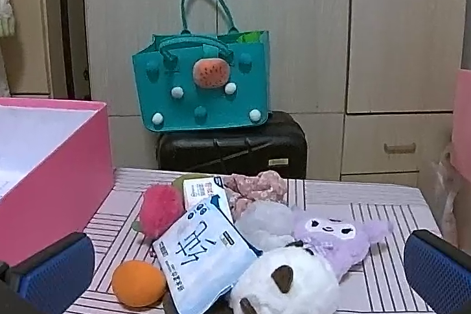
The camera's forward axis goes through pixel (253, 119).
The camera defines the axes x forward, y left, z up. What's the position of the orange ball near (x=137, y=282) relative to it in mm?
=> (363, 87, -122)
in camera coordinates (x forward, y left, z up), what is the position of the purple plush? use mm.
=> (412, -84, -102)
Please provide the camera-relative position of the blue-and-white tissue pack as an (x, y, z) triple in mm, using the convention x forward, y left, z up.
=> (382, 37, -104)
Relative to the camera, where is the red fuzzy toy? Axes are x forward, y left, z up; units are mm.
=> (448, 80, -74)
